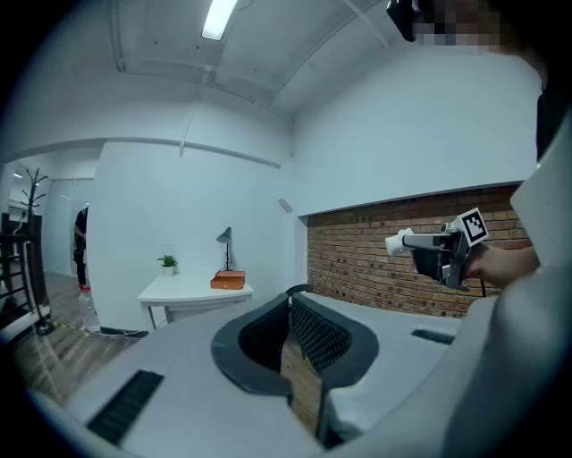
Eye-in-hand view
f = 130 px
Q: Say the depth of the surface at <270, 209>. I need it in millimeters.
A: 1752
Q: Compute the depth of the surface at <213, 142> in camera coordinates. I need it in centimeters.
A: 130.8
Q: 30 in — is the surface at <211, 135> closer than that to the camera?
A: no
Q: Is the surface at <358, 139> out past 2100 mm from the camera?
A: no
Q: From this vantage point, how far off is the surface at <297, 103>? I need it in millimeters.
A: 1673
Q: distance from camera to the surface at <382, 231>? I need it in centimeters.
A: 101.3
